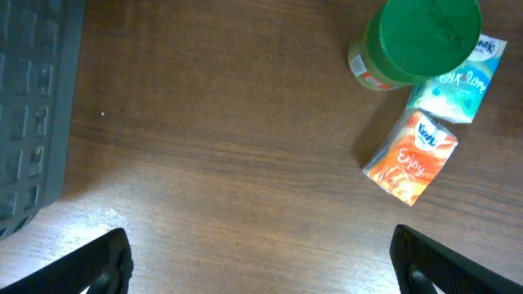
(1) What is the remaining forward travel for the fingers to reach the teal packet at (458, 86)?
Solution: 161 millimeters.
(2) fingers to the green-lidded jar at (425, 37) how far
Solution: 175 millimeters.
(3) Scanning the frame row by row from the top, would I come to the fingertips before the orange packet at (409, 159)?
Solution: No.
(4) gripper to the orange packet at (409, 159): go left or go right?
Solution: Right.
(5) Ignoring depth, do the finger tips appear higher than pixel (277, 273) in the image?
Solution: Yes.
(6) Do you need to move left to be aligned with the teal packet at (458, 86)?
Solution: No.
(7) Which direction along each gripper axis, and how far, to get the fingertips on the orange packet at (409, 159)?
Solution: 134 millimeters to the right; 43 millimeters down; 141 millimeters forward.
